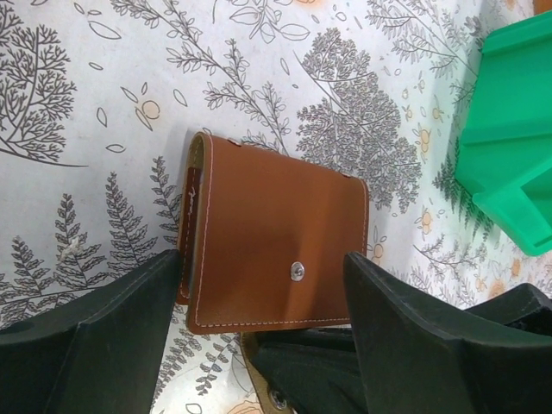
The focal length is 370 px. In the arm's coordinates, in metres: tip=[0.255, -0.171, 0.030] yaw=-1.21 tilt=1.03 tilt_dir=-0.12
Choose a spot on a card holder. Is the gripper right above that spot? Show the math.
Card holder: at (274, 217)
Going straight down, the gripper lands at: (253, 255)
Error right in the picture ≈ 0.011 m
Error up in the picture ≈ 0.016 m
Picture right, in the arm's axes = (cos(yaw), sin(yaw)) = (cos(-1.21), sin(-1.21)) = (0.353, -0.936)
Picture up, in the arm's axes = (-sin(yaw), cos(yaw)) = (0.936, 0.353)
Move = error right · picture right + error up · picture up = 0.011 · (0.353, -0.936) + 0.016 · (0.936, 0.353) = (0.019, -0.005) m
Goal = tip + move = (0.255, -0.171) + (0.019, -0.005) = (0.274, -0.176) m
Length of the move = √(0.019² + (-0.005)²) = 0.01965 m
Lined up (within 0.02 m)? 0.01965 < 0.02, so yes
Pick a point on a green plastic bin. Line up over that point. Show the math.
Green plastic bin: at (541, 150)
Going straight down, the gripper lands at: (253, 255)
Error right in the picture ≈ 0.205 m
Error up in the picture ≈ 0.058 m
Picture right, in the arm's axes = (cos(yaw), sin(yaw)) = (cos(-1.21), sin(-1.21)) = (0.353, -0.936)
Picture up, in the arm's axes = (-sin(yaw), cos(yaw)) = (0.936, 0.353)
Move = error right · picture right + error up · picture up = 0.205 · (0.353, -0.936) + 0.058 · (0.936, 0.353) = (0.127, -0.171) m
Goal = tip + move = (0.255, -0.171) + (0.127, -0.171) = (0.382, -0.342) m
Length of the move = √(0.127² + (-0.171)²) = 0.213 m
Lined up before moving (within 0.02 m)? 0.213 ≥ 0.02, so no
